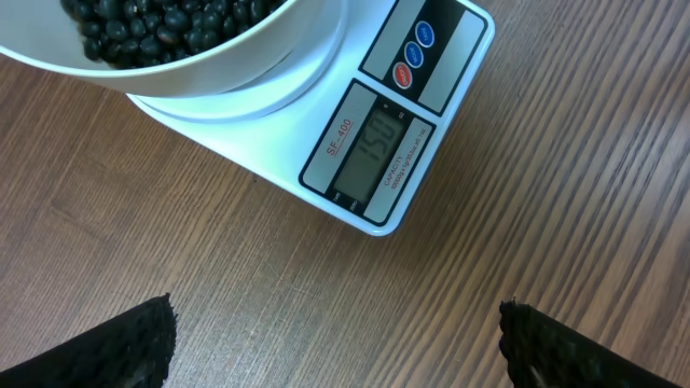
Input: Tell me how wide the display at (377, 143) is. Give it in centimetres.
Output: 2.2 centimetres
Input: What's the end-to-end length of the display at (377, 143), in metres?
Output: 0.051 metres
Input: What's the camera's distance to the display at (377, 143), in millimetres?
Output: 201 millimetres
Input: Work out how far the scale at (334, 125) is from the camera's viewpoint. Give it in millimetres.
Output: 198 millimetres
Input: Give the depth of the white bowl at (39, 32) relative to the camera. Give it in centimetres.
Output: 14.9 centimetres
